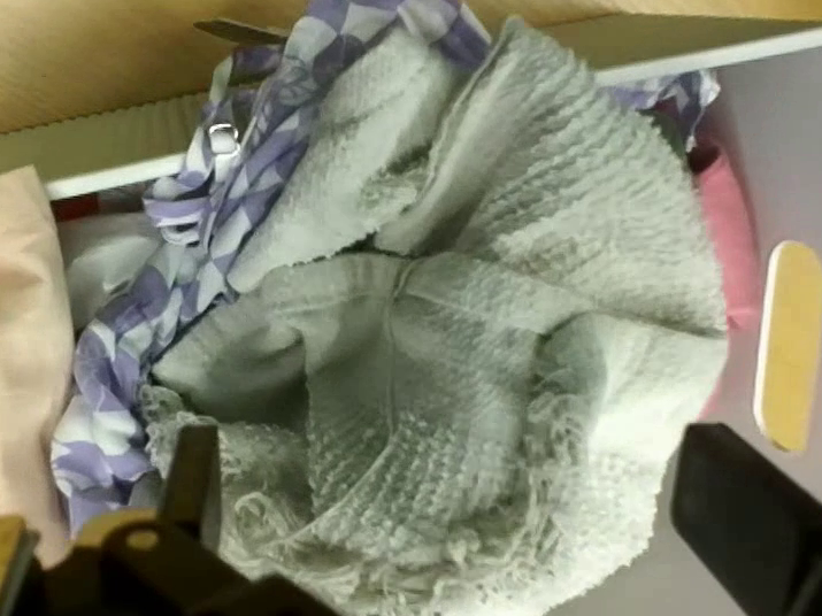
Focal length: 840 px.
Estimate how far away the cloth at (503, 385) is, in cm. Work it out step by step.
Actual span: about 11.7 cm
Edges: (332, 256), (654, 500)
Span in the image = sqrt((654 - 332)^2 + (500 - 256)^2) = 404 px
Distance = focal length * actual span / span in the image = 840 * 11.7 / 404 = 24.3 cm
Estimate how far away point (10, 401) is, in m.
0.238
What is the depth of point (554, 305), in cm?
22.5
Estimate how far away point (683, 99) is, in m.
0.286
